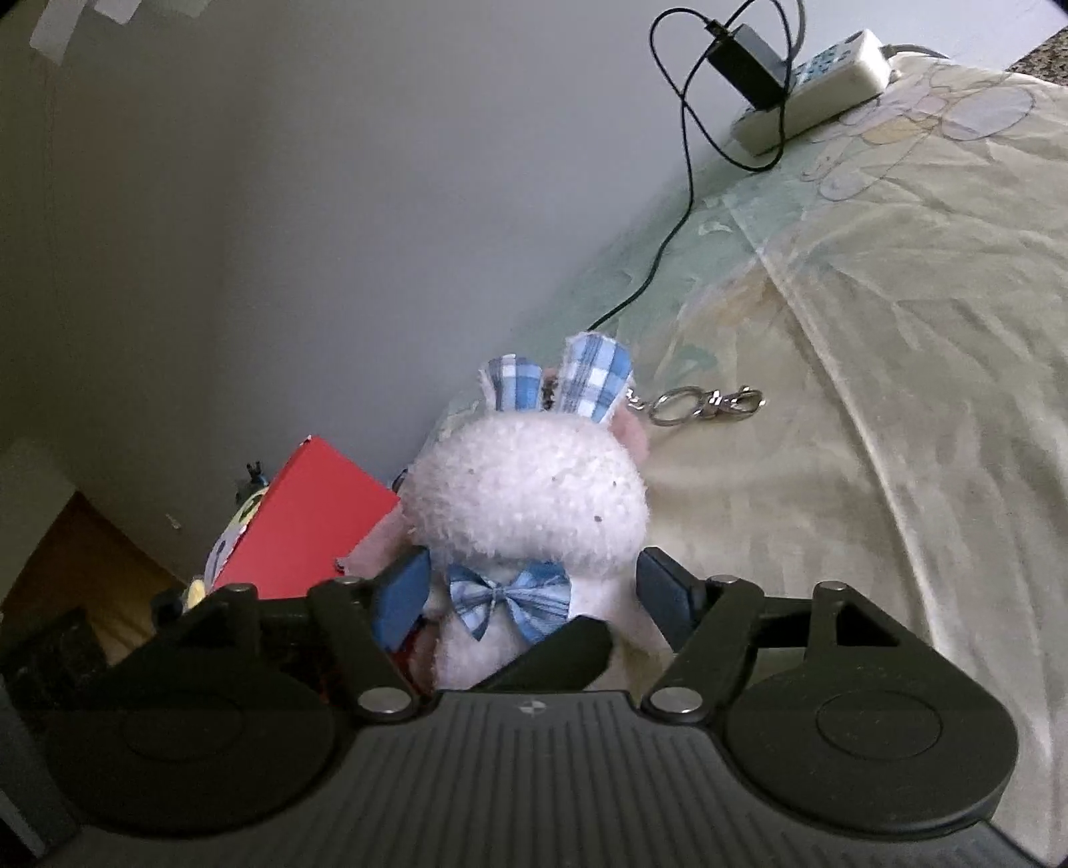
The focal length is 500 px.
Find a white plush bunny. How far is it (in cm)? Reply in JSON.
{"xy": [528, 511], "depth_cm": 12.2}
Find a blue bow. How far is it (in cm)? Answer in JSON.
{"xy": [539, 595], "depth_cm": 12.0}
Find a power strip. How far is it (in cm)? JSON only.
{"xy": [847, 73], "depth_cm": 22.9}
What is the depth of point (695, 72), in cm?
40.2
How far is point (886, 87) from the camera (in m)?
0.223
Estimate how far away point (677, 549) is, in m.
0.172
